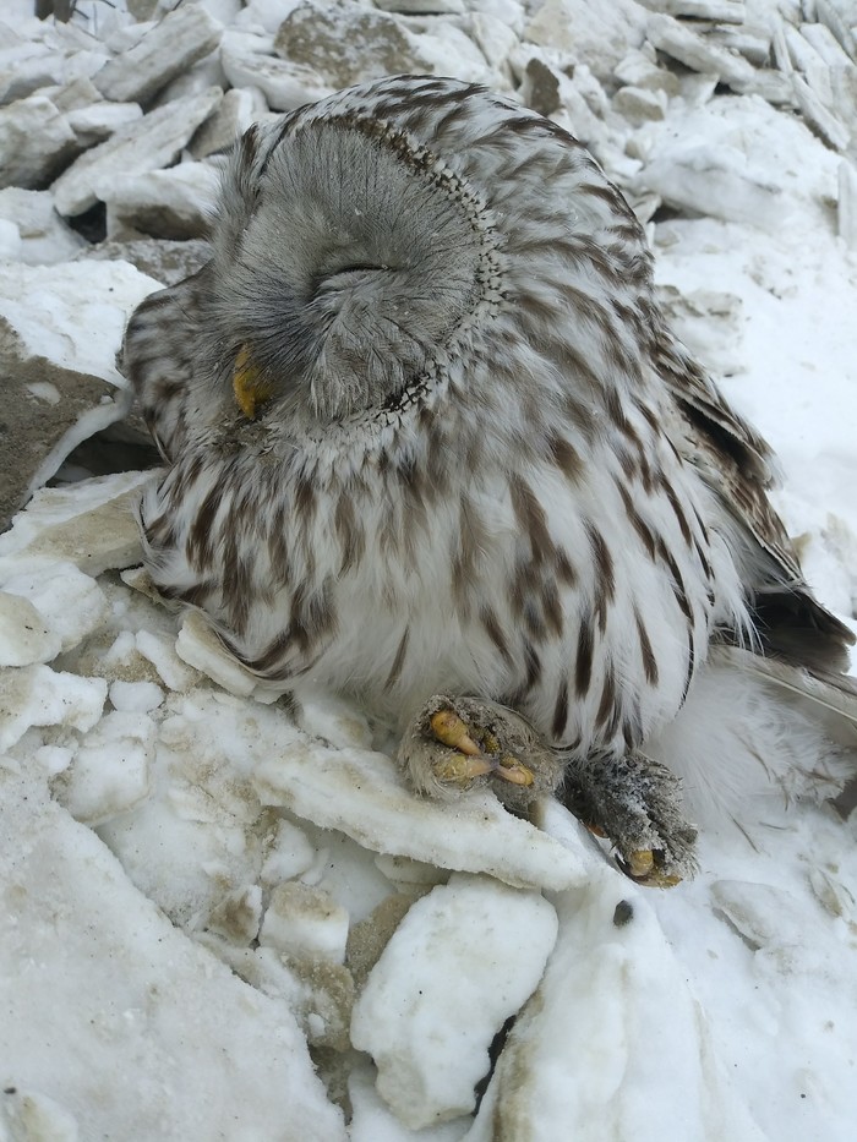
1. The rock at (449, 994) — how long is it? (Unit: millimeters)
98 mm
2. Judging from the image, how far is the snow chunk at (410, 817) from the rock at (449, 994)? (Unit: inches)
3.0 in
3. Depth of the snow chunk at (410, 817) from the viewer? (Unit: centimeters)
65.1 cm
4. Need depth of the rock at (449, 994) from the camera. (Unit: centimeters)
61.5 cm
